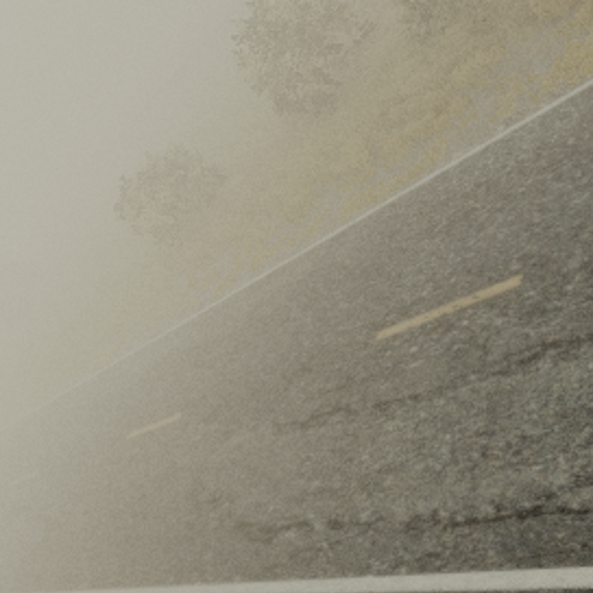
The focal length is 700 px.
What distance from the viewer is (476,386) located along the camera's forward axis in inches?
320

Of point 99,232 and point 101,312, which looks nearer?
point 101,312

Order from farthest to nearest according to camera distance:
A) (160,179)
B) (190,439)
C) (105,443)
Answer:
(160,179) → (105,443) → (190,439)

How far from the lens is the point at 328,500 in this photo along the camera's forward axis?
28.7ft

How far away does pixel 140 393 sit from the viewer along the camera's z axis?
1628cm

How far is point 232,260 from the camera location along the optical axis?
720 inches

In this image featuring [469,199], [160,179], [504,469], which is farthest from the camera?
[160,179]

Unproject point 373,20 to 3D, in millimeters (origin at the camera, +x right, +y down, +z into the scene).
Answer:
(2071, -8067, 21584)

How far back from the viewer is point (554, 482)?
21.8ft

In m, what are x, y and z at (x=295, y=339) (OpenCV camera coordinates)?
(-0.10, 0.74, 12.08)

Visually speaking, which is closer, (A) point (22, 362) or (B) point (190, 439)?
(B) point (190, 439)

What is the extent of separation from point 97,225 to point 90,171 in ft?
97.3

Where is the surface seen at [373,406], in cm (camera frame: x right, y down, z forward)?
(93, 144, 923)

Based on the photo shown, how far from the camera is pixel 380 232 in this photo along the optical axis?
40.8 feet

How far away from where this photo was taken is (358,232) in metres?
13.1

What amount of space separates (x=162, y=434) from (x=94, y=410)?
5298 millimetres

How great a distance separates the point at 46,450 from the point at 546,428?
15.9m

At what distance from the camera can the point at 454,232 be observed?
34.7ft

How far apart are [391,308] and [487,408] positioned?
291cm

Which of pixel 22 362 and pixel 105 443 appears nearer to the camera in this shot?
pixel 105 443

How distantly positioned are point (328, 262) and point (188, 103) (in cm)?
3314

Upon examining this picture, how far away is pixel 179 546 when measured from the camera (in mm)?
10651
